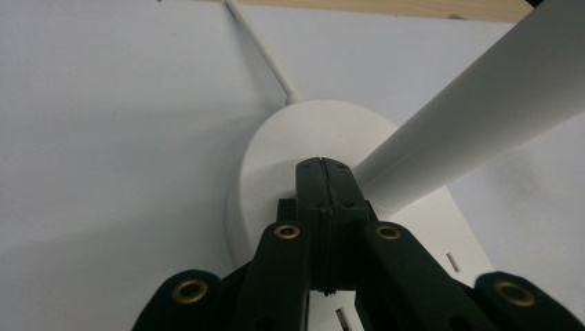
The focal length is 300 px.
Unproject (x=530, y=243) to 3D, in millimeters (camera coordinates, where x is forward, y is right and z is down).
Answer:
(191, 153, 50)

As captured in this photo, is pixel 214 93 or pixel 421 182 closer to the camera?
pixel 421 182

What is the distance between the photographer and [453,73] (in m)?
0.251

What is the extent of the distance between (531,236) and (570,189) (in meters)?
0.079

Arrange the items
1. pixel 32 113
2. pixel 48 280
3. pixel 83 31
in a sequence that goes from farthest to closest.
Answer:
1. pixel 83 31
2. pixel 32 113
3. pixel 48 280

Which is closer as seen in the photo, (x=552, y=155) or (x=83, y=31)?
(x=83, y=31)

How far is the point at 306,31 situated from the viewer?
208 millimetres

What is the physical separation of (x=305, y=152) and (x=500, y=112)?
0.070 m

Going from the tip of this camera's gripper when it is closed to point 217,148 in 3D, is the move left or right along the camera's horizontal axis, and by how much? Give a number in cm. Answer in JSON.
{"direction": "left", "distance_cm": 4.5}

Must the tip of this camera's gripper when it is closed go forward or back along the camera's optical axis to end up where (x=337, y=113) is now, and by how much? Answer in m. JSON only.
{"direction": "forward", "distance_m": 0.024}

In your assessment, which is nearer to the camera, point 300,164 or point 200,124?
point 300,164

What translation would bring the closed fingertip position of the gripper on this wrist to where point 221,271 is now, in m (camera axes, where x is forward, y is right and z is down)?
(0.005, -0.038, 0.034)

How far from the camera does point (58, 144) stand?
118mm

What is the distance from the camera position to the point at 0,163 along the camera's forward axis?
4.30 inches

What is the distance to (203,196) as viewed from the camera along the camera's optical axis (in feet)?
0.425

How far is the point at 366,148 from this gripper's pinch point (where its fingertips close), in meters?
0.034

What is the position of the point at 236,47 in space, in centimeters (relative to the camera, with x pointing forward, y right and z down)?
(17.6, -3.3, -7.0)

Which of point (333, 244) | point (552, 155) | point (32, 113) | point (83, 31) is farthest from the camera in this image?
point (552, 155)

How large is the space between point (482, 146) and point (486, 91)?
0.54 inches

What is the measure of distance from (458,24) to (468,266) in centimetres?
26.9

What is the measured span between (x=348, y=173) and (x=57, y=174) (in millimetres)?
109

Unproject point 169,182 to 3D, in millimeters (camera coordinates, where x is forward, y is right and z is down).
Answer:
(127, -53, 7)

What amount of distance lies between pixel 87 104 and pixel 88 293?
3.10 inches

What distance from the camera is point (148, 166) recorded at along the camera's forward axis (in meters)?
0.127

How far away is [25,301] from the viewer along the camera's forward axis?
9.5 centimetres

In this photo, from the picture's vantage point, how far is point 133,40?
0.501 feet

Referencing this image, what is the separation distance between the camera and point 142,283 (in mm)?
108
